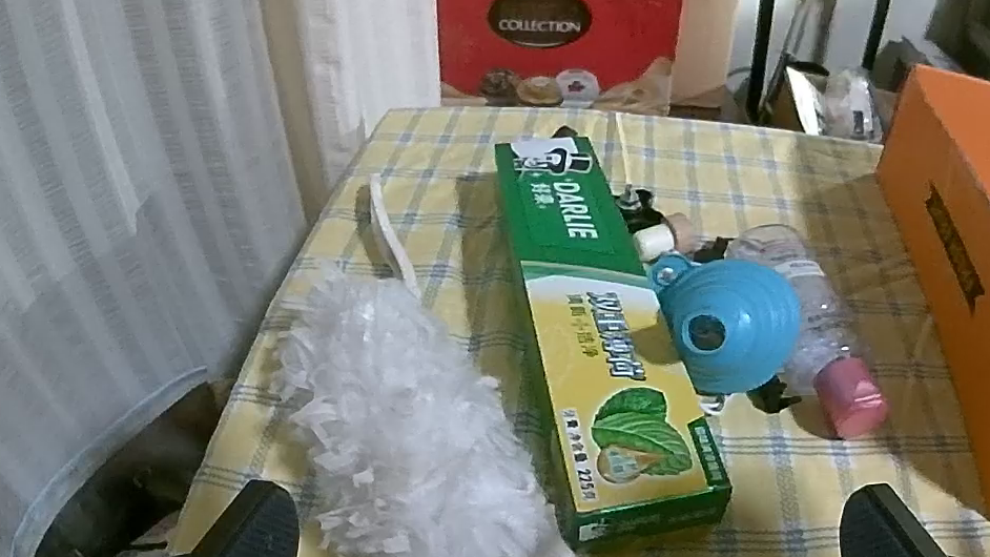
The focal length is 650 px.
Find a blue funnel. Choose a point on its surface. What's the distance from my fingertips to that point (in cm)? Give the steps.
Where the fingertips would meet: pixel (566, 476), depth: about 13.1 cm
Blue funnel: pixel (726, 316), depth: about 24.1 cm
Ahead = object depth - fingertip depth = 24.1 - 13.1 = 11.0 cm
Right of the fingertips: about 6.0 cm
Down from the fingertips: about -3.1 cm
Total distance = sqrt(ahead^2 + right^2 + down^2) = sqrt(11.0^2 + 6.0^2 + (-3.1)^2) = 12.9 cm
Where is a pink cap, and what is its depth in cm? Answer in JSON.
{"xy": [851, 399], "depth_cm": 26.0}
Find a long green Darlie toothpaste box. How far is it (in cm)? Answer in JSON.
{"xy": [603, 343], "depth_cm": 25.6}
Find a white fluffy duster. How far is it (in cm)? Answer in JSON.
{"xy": [447, 468], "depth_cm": 18.4}
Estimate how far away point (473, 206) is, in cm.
38.7
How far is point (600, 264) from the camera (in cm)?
28.9
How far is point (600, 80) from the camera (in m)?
0.740
